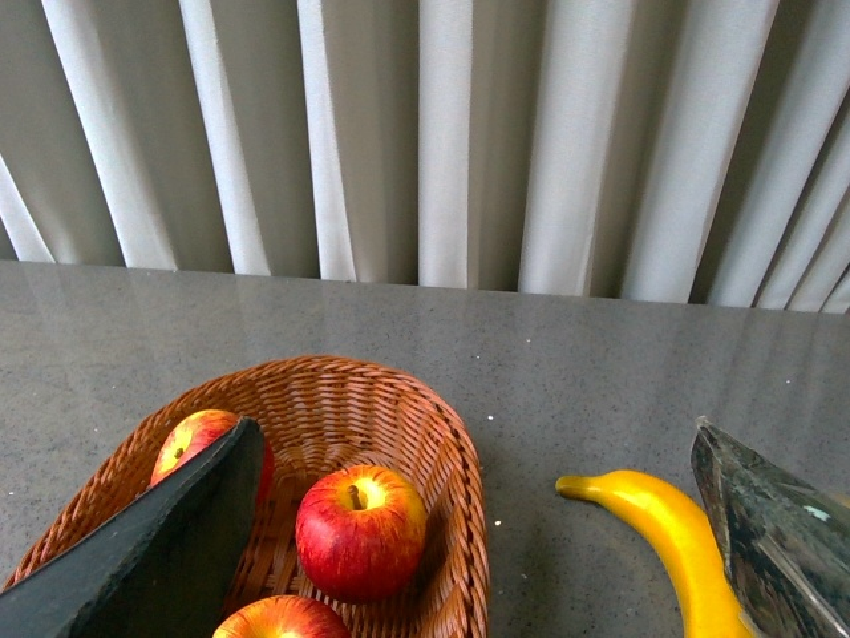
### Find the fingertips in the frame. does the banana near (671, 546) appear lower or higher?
lower

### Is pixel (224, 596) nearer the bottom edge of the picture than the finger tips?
yes

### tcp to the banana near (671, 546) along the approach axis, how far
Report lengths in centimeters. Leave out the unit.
14.0

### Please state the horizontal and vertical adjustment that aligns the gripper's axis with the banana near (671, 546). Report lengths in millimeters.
148 to the right, 219 down

